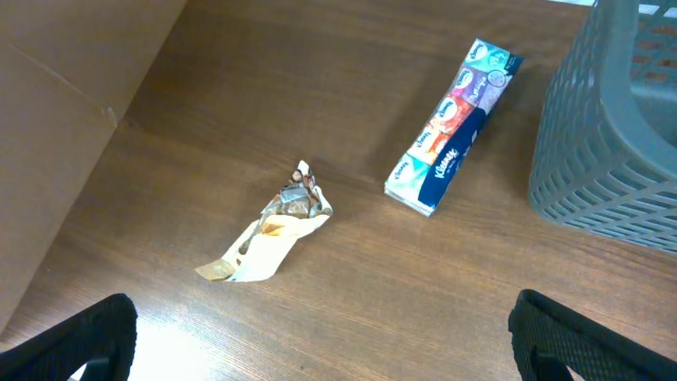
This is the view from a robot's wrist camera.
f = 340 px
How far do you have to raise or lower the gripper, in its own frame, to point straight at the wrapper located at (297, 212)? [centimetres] The gripper should go 15.0 cm down.
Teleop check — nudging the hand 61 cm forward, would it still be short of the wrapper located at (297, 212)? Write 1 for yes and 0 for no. 0
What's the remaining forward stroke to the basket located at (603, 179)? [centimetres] Approx. 18.2 cm.
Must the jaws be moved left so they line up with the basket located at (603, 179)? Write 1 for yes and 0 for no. 0
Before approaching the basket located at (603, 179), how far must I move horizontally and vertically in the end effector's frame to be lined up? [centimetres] The gripper should go 21.4 cm right and 4.0 cm down.
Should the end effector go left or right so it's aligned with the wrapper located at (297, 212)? I'd say left.
